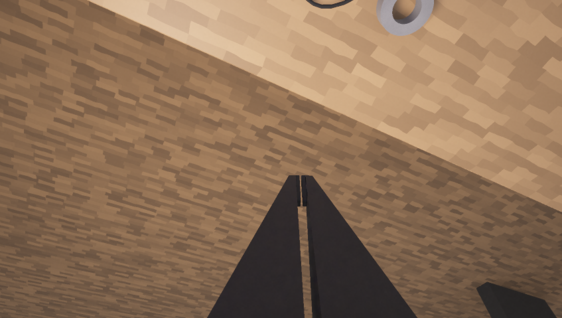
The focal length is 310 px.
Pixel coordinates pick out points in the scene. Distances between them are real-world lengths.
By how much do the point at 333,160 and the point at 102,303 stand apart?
195.2 centimetres

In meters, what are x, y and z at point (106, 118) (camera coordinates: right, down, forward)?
(-0.692, -0.161, 1.244)

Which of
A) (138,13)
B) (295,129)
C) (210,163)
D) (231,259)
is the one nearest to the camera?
(138,13)

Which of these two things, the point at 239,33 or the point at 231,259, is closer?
the point at 239,33

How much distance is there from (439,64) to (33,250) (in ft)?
7.302

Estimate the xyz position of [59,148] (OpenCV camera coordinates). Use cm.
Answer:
(-95.0, -4.3, 133.6)

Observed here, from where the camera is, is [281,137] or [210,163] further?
[210,163]

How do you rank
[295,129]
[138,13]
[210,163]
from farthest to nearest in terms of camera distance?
1. [210,163]
2. [295,129]
3. [138,13]

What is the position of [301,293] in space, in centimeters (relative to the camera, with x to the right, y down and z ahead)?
(0.7, 4.3, 10.0)

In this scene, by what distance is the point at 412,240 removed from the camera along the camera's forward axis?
1765 millimetres

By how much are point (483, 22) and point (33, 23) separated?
1261 millimetres

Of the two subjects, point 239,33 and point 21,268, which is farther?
point 21,268

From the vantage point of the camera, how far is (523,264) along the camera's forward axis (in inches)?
76.15

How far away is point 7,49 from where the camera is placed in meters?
1.067

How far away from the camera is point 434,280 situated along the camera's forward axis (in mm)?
2039

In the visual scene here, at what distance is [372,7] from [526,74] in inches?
9.31

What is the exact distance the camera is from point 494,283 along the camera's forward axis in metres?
2.069

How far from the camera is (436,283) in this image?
206.0cm

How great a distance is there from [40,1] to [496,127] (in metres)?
1.266

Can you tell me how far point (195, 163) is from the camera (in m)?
1.398

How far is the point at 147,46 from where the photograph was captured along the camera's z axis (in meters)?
1.069

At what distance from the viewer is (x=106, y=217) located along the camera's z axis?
161.8 centimetres

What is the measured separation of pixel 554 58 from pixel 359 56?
253 millimetres
